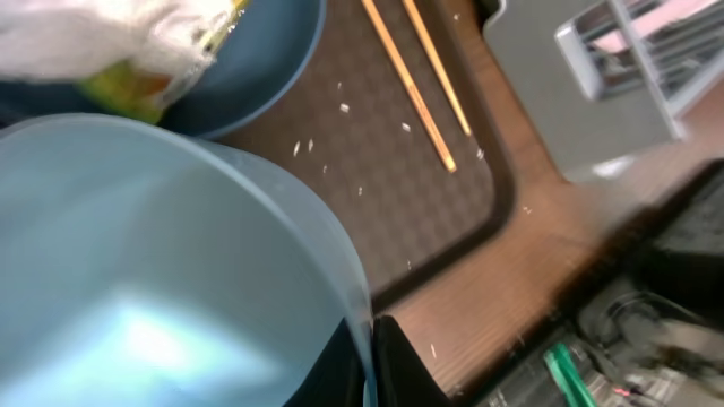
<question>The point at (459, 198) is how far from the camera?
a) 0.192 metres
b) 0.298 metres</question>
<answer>b)</answer>
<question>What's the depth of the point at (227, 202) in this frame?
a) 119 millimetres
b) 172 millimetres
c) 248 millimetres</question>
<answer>a)</answer>
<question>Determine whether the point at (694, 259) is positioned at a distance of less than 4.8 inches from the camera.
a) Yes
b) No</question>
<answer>b)</answer>
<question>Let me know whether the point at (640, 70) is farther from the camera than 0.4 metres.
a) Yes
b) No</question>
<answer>b)</answer>
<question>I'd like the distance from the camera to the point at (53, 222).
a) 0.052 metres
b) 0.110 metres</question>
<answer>b)</answer>
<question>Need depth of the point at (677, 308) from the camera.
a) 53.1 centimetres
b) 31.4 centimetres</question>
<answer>b)</answer>
